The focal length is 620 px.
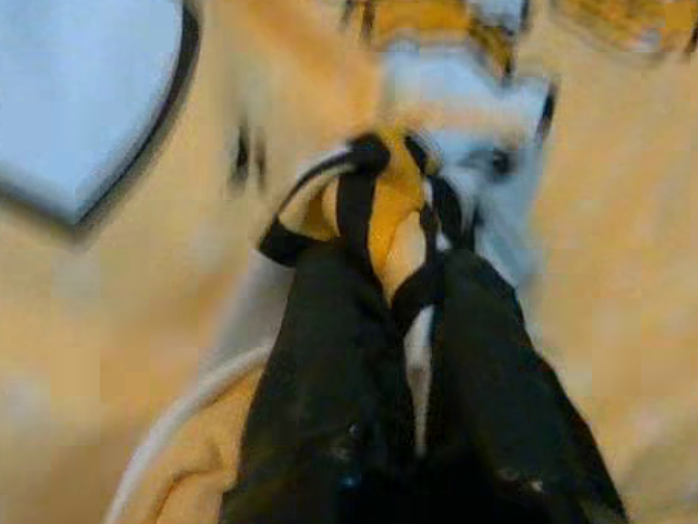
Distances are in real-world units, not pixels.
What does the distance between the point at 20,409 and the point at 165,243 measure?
0.047 meters

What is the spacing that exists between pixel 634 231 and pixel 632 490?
0.109 metres

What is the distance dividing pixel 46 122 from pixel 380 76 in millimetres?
138

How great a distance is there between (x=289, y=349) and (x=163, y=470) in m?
0.048

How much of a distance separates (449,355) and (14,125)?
4.96 inches

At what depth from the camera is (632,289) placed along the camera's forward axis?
0.237 meters

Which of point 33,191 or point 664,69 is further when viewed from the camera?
point 664,69

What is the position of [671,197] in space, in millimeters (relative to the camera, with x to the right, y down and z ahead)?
(144, -29, 277)

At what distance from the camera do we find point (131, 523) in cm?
10.5

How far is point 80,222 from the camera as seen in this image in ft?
0.474

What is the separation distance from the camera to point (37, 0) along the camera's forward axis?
0.160m

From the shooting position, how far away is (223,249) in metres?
0.159

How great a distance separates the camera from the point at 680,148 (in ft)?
0.997

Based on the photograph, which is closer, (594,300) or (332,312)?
(332,312)

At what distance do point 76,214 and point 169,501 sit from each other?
0.256ft

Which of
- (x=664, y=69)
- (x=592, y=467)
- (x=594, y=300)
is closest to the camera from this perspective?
(x=592, y=467)

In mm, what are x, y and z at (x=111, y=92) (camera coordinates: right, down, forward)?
(-62, -44, 157)

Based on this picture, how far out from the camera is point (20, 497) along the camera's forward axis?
126mm

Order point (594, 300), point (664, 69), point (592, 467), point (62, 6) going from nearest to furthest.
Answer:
1. point (592, 467)
2. point (62, 6)
3. point (594, 300)
4. point (664, 69)

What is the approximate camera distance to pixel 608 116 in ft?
1.027

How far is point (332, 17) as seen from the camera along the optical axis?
0.252 m

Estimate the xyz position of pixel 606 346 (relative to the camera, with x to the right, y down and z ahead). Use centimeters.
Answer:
(8.9, 2.9, 21.8)

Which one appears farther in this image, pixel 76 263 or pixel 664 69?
pixel 664 69
